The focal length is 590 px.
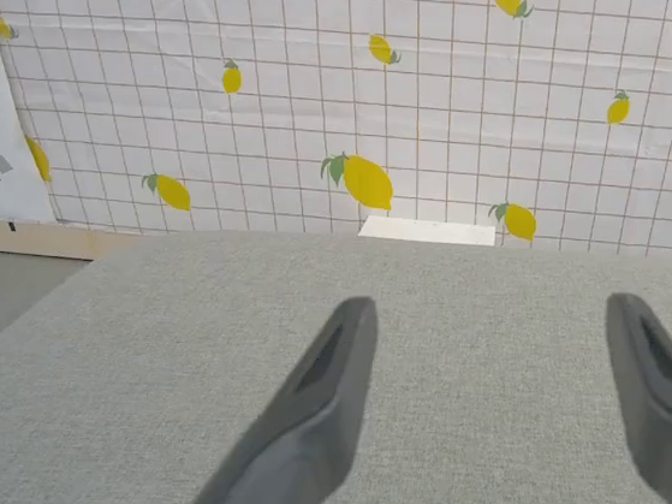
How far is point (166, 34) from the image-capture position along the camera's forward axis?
91.2 centimetres

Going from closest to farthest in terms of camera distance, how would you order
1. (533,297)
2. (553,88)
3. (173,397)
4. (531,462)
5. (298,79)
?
(531,462) < (173,397) < (533,297) < (553,88) < (298,79)

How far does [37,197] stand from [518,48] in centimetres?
82.3

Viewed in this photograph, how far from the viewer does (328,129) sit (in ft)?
2.991

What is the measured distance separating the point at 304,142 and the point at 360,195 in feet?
0.373

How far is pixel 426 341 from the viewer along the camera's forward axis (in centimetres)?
33.3

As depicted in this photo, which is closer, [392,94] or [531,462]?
[531,462]

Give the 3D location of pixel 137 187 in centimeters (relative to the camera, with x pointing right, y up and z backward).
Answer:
(-31.3, 10.5, -105.1)

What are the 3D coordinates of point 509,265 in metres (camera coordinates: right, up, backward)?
(0.120, -0.008, -0.404)

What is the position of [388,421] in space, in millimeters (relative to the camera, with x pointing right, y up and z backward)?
(25, -81, -282)

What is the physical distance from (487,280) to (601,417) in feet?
0.459

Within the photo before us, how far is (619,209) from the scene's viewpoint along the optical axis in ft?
2.750

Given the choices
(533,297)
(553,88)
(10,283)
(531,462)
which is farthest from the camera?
(10,283)

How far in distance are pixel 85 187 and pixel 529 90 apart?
2.405ft

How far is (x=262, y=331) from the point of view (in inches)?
14.21

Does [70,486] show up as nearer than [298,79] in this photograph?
Yes

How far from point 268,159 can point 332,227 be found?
143mm

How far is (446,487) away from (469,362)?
82 mm

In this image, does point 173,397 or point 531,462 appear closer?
point 531,462

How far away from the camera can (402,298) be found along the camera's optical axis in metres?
0.376

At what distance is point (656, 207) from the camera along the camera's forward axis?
819mm

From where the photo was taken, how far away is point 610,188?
2.715 feet

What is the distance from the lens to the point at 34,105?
1.026 metres
